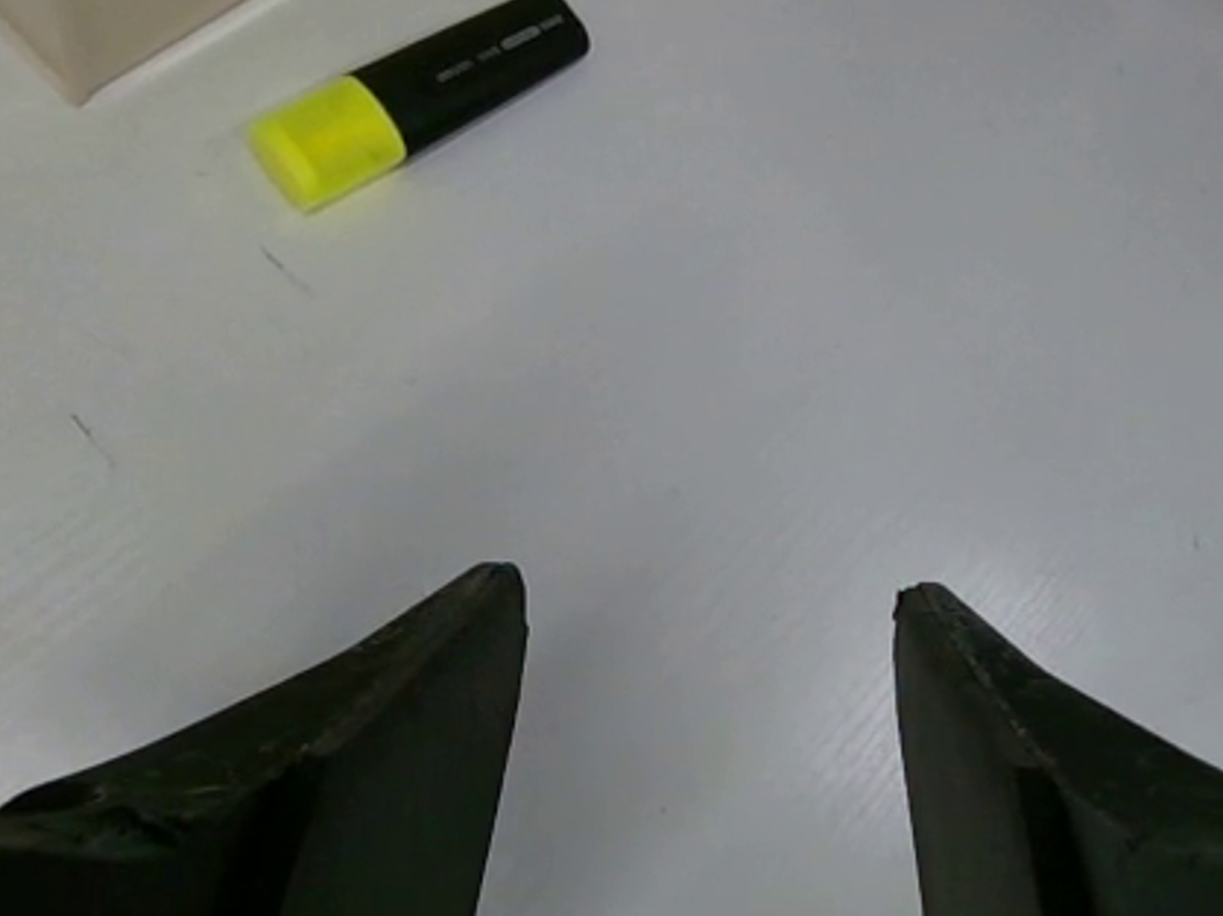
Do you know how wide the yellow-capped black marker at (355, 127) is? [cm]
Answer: Approximately 2.6 cm.
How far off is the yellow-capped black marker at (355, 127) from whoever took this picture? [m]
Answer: It's 0.306 m away.
